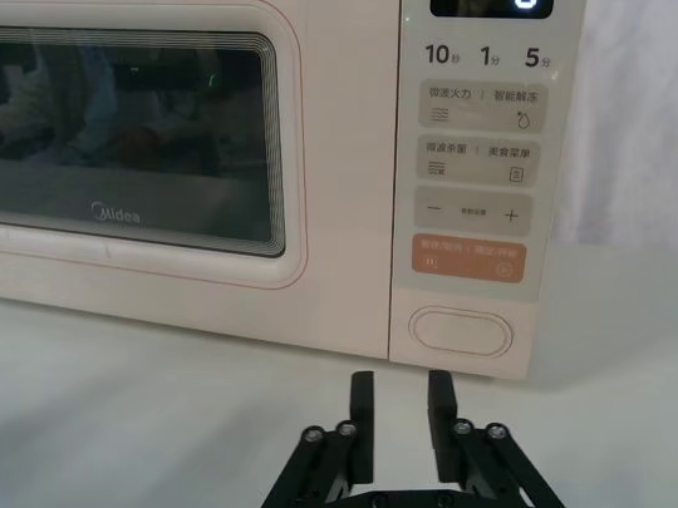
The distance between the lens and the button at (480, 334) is 27.6 centimetres.
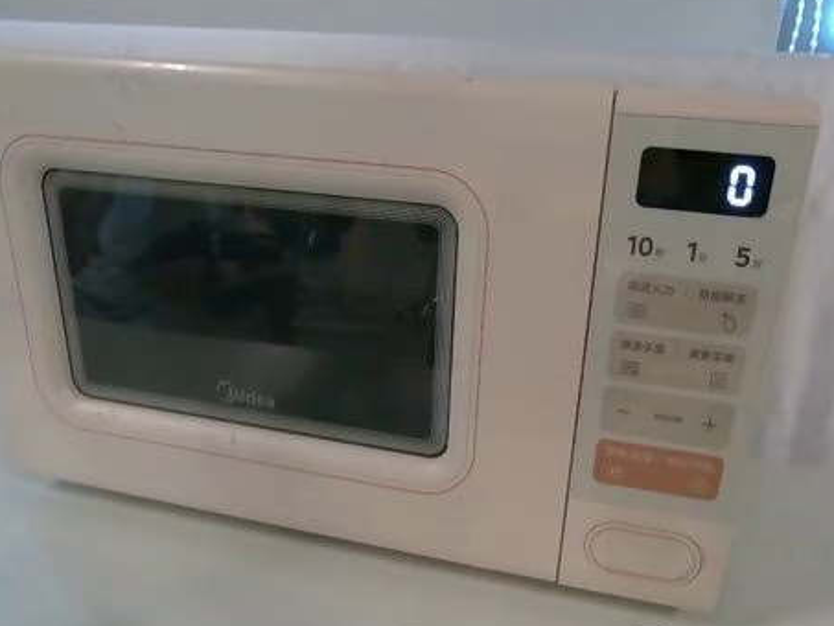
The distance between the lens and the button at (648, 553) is 35.7 centimetres.
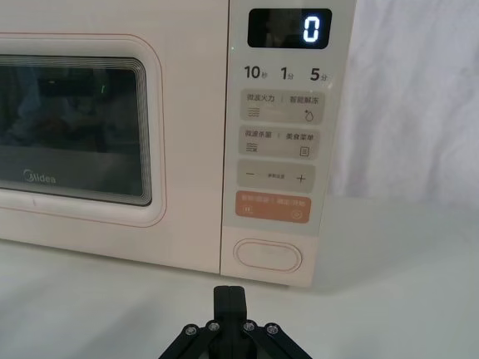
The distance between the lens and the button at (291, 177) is 24.8 centimetres.
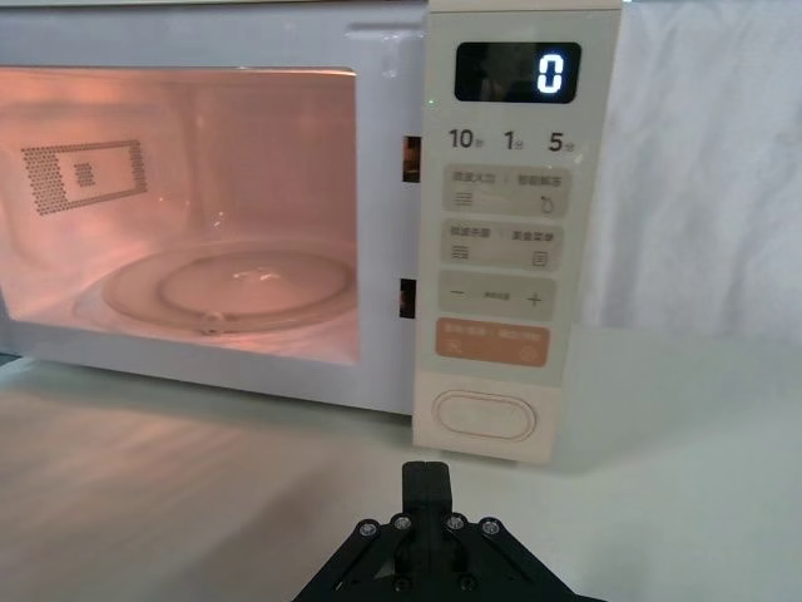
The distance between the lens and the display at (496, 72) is 21.2 centimetres.
